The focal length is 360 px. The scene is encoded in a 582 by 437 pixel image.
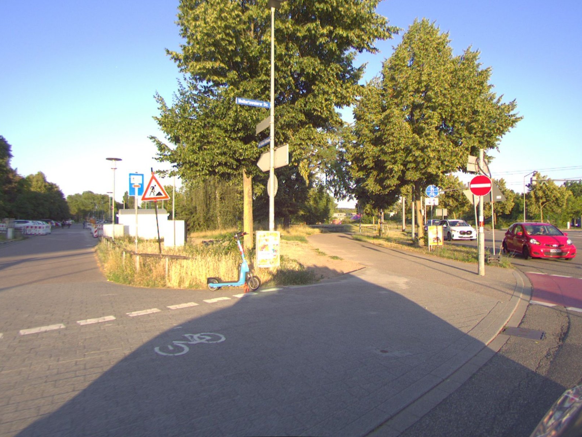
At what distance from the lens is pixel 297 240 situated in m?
23.6

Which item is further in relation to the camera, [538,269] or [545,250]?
[545,250]

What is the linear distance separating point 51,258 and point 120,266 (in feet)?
26.1

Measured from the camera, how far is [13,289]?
26.5 ft

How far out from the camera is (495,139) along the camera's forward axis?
17446mm

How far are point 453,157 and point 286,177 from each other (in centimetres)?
1460

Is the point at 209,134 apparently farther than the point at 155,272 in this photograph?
Yes

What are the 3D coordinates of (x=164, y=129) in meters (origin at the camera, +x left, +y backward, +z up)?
(3.76, -10.66, 2.54)

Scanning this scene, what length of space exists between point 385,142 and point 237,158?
28.9 ft

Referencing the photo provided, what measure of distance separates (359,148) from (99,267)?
1291cm

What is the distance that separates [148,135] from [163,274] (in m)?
4.54

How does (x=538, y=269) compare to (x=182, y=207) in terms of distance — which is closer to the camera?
(x=538, y=269)

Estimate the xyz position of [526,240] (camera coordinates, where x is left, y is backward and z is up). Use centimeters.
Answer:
(-959, -1493, -88)

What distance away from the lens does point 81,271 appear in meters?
11.3

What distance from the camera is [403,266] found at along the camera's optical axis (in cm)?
1161

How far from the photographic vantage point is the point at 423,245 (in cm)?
1967

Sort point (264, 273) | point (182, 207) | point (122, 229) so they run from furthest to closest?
point (182, 207) > point (122, 229) > point (264, 273)

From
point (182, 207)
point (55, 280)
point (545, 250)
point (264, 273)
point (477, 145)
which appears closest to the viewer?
point (264, 273)

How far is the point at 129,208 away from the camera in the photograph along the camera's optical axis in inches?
1131

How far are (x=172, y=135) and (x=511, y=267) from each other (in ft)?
37.4

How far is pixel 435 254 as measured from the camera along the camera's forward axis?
50.5ft

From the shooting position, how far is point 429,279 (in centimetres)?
923

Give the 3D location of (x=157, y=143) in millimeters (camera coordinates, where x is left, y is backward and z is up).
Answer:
(4169, -11180, 2245)
